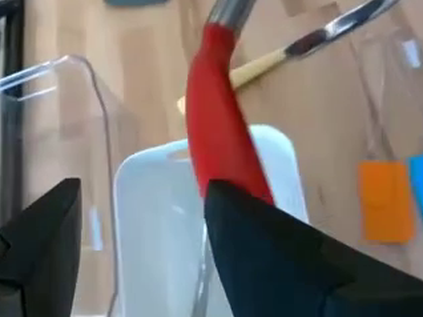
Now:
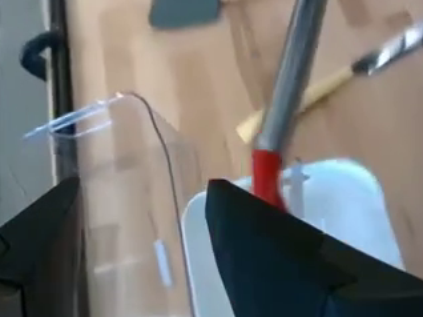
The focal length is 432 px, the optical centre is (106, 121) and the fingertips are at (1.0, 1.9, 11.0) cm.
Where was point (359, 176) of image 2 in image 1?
[281, 148]
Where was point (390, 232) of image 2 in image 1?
[302, 200]
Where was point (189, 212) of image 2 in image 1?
[120, 176]
